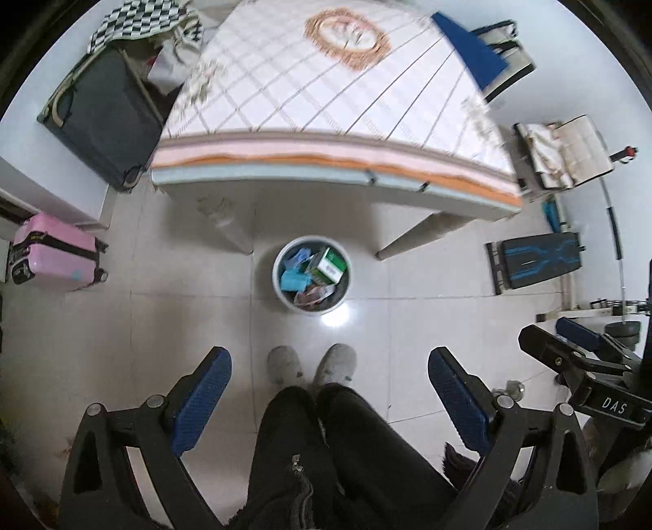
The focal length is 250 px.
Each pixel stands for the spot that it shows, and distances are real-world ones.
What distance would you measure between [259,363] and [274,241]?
1.386 ft

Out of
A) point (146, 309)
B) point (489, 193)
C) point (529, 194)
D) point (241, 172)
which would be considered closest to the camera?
point (241, 172)

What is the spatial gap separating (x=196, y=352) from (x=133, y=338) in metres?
0.29

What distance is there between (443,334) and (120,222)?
142.9 centimetres

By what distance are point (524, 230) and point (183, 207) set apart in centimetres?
170.6

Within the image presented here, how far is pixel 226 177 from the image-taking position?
0.26 metres

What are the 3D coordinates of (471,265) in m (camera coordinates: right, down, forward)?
(0.635, -0.045, 0.972)

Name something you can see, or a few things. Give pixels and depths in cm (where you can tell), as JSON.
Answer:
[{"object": "checked cloth", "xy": [326, 82], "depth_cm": 28.8}, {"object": "pink suitcase", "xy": [53, 253]}, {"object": "dark suitcase", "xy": [102, 114]}, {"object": "round white trash bin", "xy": [281, 261], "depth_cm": 72.4}]

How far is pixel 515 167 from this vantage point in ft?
3.87

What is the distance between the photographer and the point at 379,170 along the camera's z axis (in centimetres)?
28.0

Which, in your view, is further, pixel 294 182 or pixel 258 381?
pixel 258 381

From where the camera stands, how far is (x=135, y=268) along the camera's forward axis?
764mm

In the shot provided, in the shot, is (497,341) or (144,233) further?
(497,341)

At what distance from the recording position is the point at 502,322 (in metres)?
0.97

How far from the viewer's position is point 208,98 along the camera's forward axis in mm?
258

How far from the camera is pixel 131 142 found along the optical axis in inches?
25.96

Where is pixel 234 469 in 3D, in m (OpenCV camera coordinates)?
(-0.362, 0.754, 0.706)

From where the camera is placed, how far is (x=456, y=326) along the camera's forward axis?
92.3cm
